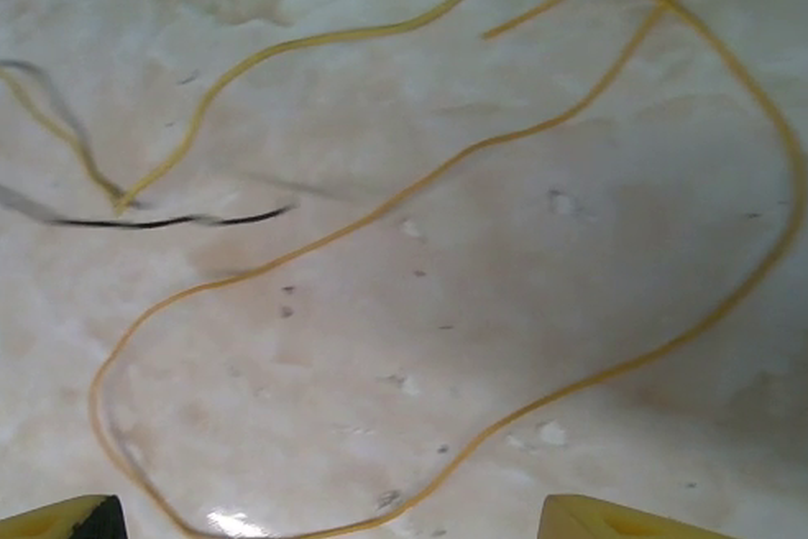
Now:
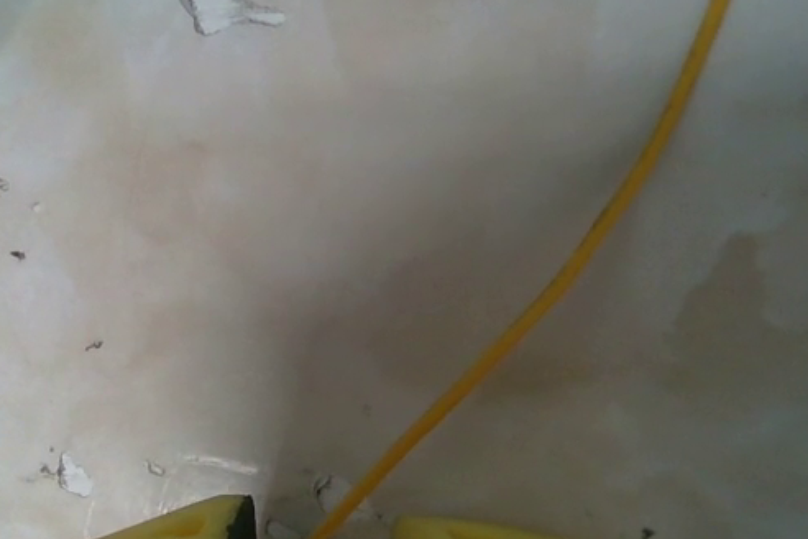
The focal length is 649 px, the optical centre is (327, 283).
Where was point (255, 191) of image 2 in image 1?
[556, 286]
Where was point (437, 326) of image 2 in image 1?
[623, 369]
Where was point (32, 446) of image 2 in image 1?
[390, 364]
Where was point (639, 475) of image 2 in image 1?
[694, 458]
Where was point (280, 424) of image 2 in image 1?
[531, 390]
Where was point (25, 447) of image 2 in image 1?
[386, 363]
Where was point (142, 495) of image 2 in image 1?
[444, 403]
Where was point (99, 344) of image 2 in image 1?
[451, 327]
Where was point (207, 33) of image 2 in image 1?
[557, 213]
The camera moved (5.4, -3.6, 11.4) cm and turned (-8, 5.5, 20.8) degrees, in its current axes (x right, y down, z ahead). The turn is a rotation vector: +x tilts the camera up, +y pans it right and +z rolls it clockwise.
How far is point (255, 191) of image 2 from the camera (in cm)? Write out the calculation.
Match in image 1: (556, 286)
Lens distortion: small
Without the rotation = (556, 286) rotated by (8, -5.5, -20.8) degrees = (463, 128)
Disparity in x = 463 − 255 = 208 px
Pixels from centre = 463 − 327 = 136 px
Depth = (focal length × move right − pixels from centre × move ahead) ÷ disparity = (649 × 5.4 − 136 × 11.4) ÷ 208 = (3504.6 − 1550.4) ÷ 208 = 1954.2 ÷ 208 = 9.4 cm
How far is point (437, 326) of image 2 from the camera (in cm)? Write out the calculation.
Match in image 1: (623, 369)
Lens distortion: small
Without the rotation = (623, 369) rotated by (8, -5.5, -20.8) degrees = (547, 183)
Disparity in y = 183 − 326 = -143 px
Pixels from centre = 183 − 283 = -100 px
Depth = (focal length × move down − pixels from centre × move ahead) ÷ disparity = (649 × (-3.6) − (-100) × 11.4) ÷ (-143) = (-2336.4 − (-1140)) ÷ (-143) = -1196.4 ÷ (-143) = 8.4 cm
